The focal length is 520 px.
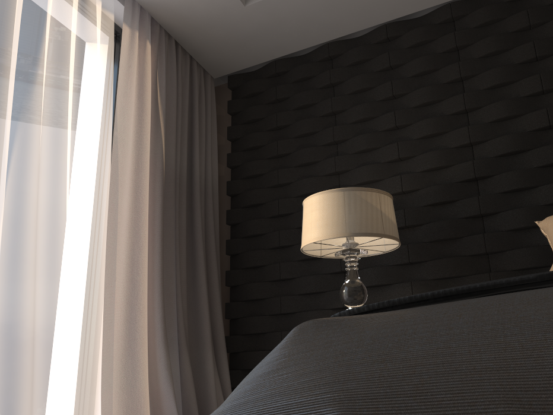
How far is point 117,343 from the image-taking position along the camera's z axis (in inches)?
99.7

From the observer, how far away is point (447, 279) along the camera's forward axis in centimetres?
263

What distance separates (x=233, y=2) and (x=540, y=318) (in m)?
2.85

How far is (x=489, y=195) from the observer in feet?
8.49

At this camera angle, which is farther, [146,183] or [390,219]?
[146,183]

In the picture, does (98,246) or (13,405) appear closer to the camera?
(13,405)

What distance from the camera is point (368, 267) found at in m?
2.88

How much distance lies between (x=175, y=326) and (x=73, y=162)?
3.20 ft

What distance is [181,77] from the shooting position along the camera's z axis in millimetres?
3360

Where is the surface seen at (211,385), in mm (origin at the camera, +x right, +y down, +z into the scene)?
(-345, 952, 2872)

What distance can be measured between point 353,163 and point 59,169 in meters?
1.57

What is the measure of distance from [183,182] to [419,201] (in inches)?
55.4

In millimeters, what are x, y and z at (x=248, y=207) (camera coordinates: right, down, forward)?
(-175, -1, 3412)

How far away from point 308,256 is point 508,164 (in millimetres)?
1219

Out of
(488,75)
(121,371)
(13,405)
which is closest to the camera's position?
(13,405)

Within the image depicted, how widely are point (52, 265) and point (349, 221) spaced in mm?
1248

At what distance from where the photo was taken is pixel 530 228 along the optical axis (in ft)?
8.13

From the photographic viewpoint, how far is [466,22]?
9.53 ft

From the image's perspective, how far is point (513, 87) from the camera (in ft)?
8.77

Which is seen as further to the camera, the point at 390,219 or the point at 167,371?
the point at 167,371

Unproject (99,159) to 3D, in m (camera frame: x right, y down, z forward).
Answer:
(-0.85, -0.23, 2.63)

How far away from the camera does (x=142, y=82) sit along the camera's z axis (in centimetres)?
297

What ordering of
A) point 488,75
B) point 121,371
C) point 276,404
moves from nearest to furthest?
point 276,404, point 121,371, point 488,75
